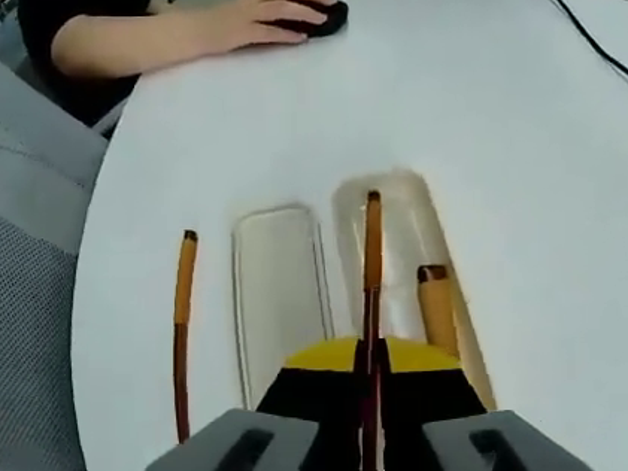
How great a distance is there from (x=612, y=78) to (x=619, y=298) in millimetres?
244

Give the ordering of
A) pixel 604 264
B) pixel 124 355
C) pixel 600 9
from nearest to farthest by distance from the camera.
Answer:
pixel 604 264 < pixel 124 355 < pixel 600 9

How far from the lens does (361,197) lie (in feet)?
0.623

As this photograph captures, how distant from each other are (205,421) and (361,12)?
0.395m

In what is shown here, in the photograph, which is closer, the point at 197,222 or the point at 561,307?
the point at 561,307

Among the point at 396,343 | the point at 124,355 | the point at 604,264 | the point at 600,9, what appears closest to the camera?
the point at 396,343

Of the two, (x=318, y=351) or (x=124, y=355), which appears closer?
(x=318, y=351)

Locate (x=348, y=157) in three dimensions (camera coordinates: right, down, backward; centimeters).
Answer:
(2.2, -5.2, -20.5)

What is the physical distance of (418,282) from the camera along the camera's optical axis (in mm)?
156

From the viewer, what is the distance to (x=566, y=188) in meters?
0.159

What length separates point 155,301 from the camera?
193mm

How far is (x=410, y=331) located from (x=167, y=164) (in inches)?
8.76

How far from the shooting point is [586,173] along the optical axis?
15.7 cm

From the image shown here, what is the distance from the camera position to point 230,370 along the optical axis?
0.542ft

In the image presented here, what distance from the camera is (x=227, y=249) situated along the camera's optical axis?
197 mm

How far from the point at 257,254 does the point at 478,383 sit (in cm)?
14.3

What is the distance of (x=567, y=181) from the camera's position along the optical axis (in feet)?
0.525

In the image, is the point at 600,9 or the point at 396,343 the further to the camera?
the point at 600,9

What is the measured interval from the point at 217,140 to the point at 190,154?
0.026m

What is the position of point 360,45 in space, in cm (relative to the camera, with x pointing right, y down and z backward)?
(3.9, -17.8, -25.6)

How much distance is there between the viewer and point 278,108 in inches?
9.42

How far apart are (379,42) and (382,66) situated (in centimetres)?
4.1

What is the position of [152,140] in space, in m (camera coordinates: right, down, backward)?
(-0.156, -0.083, -0.262)
